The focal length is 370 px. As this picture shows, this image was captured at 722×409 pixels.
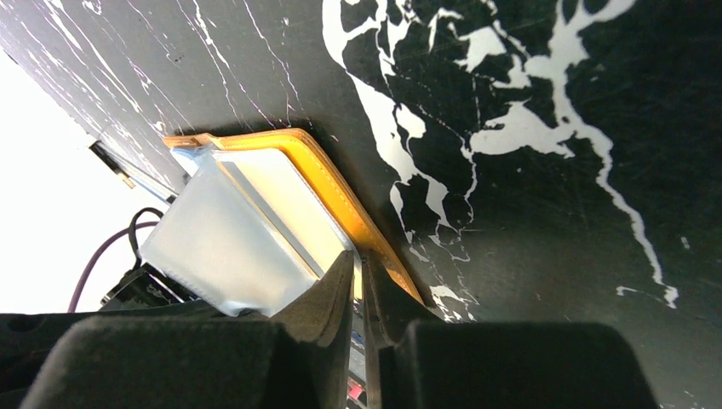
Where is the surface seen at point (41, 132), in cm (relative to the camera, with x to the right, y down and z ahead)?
(-44.8, -10.6, 51.0)

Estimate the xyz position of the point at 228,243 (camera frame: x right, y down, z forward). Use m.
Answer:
(-0.056, 0.015, 0.156)

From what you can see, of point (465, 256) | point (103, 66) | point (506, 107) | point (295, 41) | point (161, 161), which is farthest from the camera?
point (161, 161)

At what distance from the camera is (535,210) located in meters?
0.077

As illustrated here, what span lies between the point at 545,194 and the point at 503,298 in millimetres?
52

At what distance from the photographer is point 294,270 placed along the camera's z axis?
0.180 metres

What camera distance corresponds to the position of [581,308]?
9.2cm

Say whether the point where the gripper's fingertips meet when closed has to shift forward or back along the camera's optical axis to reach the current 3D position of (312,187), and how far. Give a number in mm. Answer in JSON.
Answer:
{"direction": "back", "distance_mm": 24}

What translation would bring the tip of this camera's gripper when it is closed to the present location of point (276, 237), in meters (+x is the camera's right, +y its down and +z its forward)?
(-0.038, -0.005, 0.024)

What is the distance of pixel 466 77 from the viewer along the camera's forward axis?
2.52 inches

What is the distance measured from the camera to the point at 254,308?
6.44 inches

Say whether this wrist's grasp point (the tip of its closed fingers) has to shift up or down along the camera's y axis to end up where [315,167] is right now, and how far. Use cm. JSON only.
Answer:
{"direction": "up", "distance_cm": 3.2}

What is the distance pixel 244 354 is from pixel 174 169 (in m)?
0.307

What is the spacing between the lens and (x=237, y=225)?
16.0cm

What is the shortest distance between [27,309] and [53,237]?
12.2 centimetres

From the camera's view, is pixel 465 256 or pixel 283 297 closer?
pixel 465 256

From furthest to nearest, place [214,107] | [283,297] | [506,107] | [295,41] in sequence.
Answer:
[283,297] → [214,107] → [295,41] → [506,107]

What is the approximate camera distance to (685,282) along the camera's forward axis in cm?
6.6

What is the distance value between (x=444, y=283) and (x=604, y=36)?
99 millimetres

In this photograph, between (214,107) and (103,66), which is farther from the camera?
(103,66)

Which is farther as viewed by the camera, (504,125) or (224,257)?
(224,257)

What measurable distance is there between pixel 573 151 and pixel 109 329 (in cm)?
6.8

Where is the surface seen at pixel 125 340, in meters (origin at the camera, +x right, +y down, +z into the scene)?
(-0.021, 0.012, 0.032)

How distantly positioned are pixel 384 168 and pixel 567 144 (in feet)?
0.162

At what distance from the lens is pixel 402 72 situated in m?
0.072

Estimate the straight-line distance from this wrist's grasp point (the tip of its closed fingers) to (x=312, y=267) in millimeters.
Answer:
38

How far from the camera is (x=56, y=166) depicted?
0.539 metres
